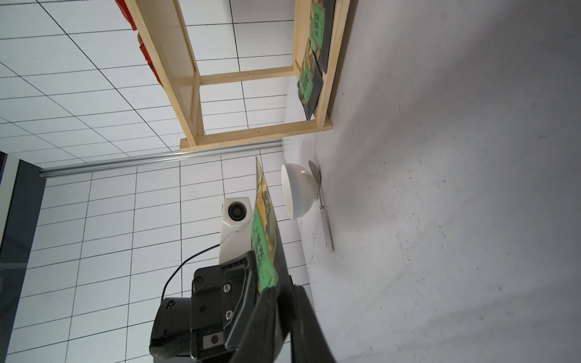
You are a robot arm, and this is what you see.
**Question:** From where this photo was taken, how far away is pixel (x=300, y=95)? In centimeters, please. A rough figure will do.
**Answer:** Estimated at 36 centimeters.

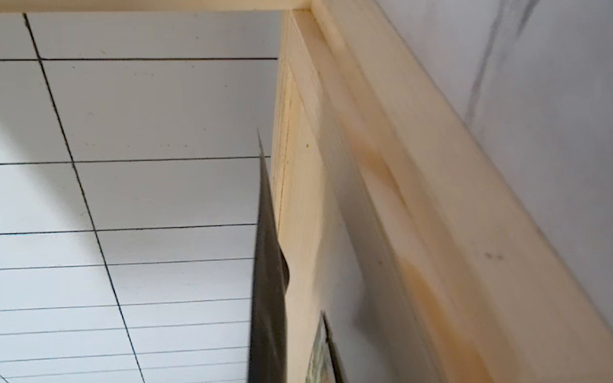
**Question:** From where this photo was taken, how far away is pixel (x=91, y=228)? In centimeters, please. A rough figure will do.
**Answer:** Estimated at 37 centimeters.

